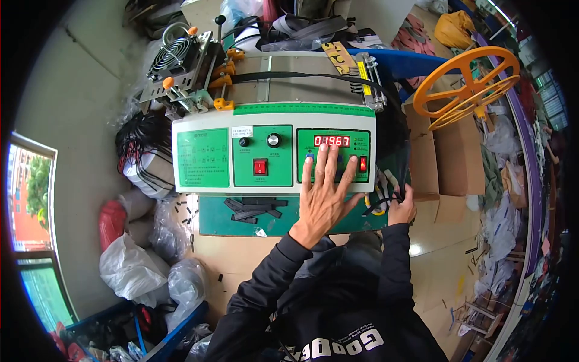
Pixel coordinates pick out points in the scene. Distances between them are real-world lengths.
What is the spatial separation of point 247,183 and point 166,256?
1153 mm

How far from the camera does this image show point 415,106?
35.6 centimetres

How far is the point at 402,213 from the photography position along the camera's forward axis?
1.287 ft

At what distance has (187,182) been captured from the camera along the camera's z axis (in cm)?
33.2

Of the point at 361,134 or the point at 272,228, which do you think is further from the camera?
the point at 272,228

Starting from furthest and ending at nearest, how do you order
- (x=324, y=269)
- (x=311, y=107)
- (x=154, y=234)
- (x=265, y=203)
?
(x=154, y=234) → (x=324, y=269) → (x=265, y=203) → (x=311, y=107)

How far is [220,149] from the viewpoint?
317 millimetres

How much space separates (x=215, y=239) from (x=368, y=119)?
1376 millimetres

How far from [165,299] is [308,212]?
3.968ft

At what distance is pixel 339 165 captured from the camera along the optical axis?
322mm

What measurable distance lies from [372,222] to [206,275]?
113.1 centimetres

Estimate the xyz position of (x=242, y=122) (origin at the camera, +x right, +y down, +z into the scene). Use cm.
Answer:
(-8.8, -11.2, 30.8)

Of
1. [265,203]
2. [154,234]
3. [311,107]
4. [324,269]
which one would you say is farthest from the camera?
[154,234]

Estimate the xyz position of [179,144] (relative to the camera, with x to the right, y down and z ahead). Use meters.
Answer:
(-0.223, -0.083, 0.315)

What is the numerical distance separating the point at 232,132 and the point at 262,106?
0.231 ft

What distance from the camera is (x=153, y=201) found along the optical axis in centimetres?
104.5

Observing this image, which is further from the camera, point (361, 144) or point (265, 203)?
point (265, 203)

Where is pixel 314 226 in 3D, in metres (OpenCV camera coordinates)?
(0.041, 0.071, 0.322)

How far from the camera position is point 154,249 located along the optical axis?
97.9 centimetres

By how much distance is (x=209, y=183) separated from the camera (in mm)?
335

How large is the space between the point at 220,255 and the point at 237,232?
92.6 cm

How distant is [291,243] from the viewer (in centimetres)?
33.3
